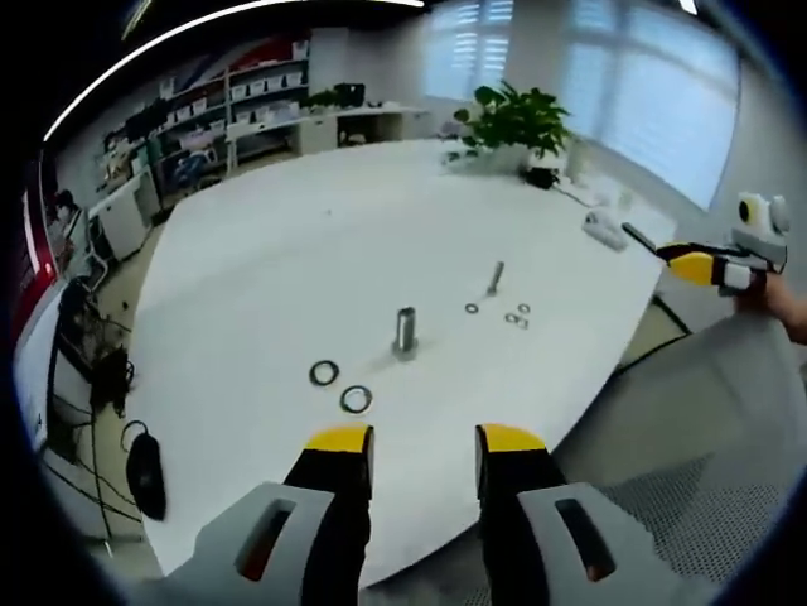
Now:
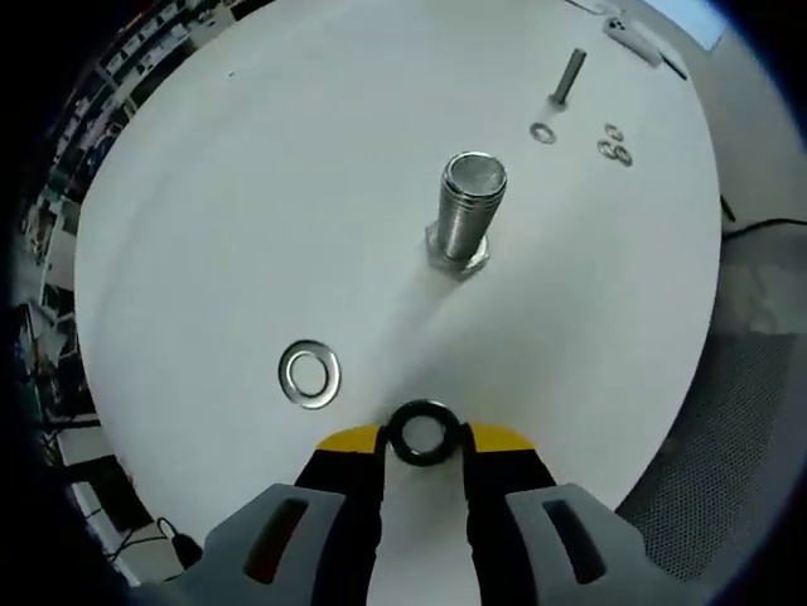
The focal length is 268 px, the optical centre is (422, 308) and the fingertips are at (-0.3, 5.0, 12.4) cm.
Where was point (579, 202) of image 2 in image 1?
[476, 343]
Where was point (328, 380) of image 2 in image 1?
[333, 379]
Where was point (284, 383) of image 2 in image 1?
[310, 374]
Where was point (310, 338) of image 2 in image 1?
[330, 360]
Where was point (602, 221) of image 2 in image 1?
[487, 354]
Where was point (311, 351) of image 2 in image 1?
[330, 365]
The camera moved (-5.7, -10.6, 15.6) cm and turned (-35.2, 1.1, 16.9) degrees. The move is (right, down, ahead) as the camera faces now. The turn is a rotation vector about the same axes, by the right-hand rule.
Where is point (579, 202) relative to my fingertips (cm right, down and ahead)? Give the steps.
Match in image 1: (476, 343)
Lens distortion: too large to triangulate
Depth by eye ≈ 14.0 cm
Right of the camera ≈ 10.0 cm
Down from the camera ≈ -6.7 cm
From the fingertips = (right, down, depth) − fingertips = (10.0, -6.7, 14.0) − (-0.3, 5.0, 12.4) = (10.3, -11.7, 1.6) cm
Between the fingers? no
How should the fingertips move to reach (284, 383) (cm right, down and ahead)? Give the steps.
Match in image 1: (310, 374)
Lens distortion: noticeable, but triangulation still works here
Corrected for the turn = (310, 374) rotated by (35.2, -1.1, -16.9) degrees = (303, 238)
Shift in y = 238 − 383 = -145 px
Pixels from centre = 238 − 308 = -70 px
Depth = (focal length × move down − pixels from centre × move ahead) ÷ shift = (268 × (-10.6) − (-70) × 15.6) ÷ (-145) = (-2840.8 − (-1092)) ÷ (-145) = -1748.8 ÷ (-145) = 12.1 cm
Right of the camera ≈ -7.1 cm
Down from the camera ≈ 3.9 cm
From the fingertips = (right, down, depth) − fingertips = (-7.1, 3.9, 12.1) − (-0.3, 5.0, 12.4) = (-6.8, -1.1, -0.3) cm
Between the fingers? no
